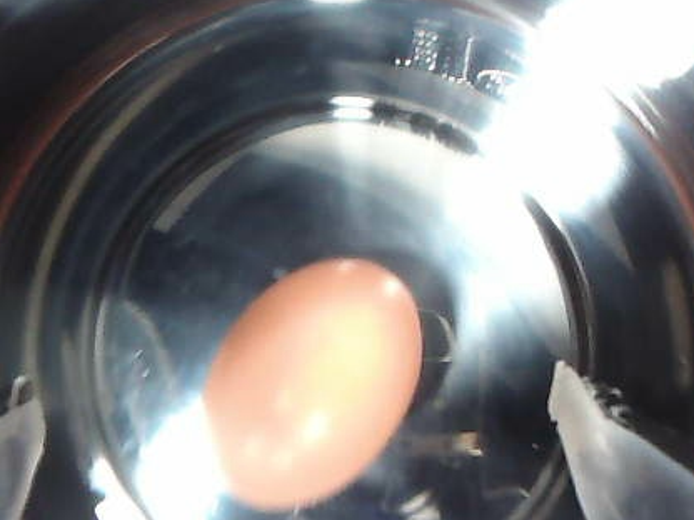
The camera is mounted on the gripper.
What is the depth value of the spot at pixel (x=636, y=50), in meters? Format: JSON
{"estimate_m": 0.152}

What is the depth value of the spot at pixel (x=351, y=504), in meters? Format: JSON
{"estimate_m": 0.199}

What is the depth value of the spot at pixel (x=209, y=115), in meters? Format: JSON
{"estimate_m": 0.207}

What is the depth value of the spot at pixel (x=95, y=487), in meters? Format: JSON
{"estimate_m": 0.199}

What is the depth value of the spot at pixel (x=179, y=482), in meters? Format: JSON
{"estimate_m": 0.204}

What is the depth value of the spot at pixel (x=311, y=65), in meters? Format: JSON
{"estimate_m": 0.202}

